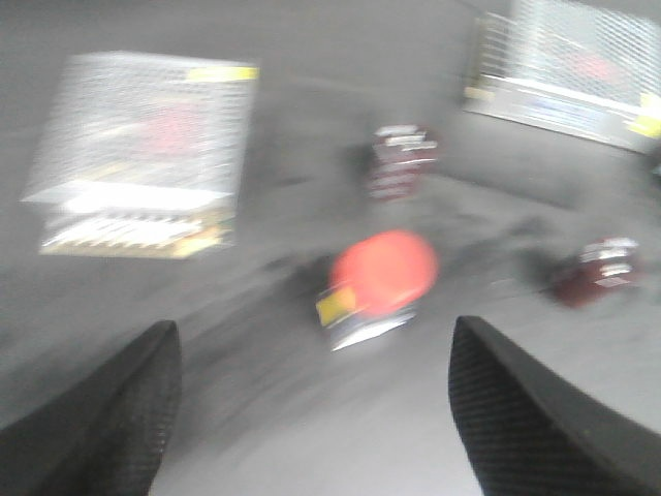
Compared with the jaws, the red-capped switch seen at [384, 272] is off to the right.
The fingertips would draw level with the red-capped switch seen at [384, 272] after a forward move of 0.120 meters.
